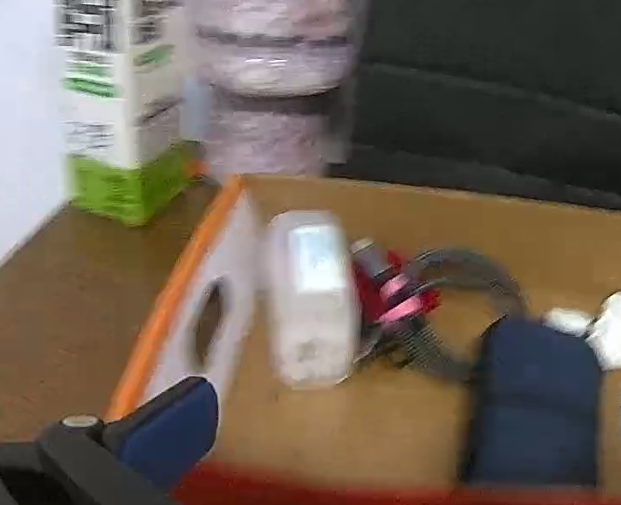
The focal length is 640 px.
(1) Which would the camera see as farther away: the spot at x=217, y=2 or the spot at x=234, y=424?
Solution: spot at x=217, y=2
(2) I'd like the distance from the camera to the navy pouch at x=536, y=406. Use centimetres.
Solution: 29.3
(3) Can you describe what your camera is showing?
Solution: A blurry view of an open box on a brown surface holding a whitish translucent container, a coiled dark cable and a navy pouch-like item, with a carton and stacked pinkish containers behind it.
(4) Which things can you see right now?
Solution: Open box, whitish container, coiled cable, navy pouch-like item, white items, carton, stacked pinkish containers, gripper finger
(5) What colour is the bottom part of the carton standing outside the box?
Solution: The bottom part of the carton is green.
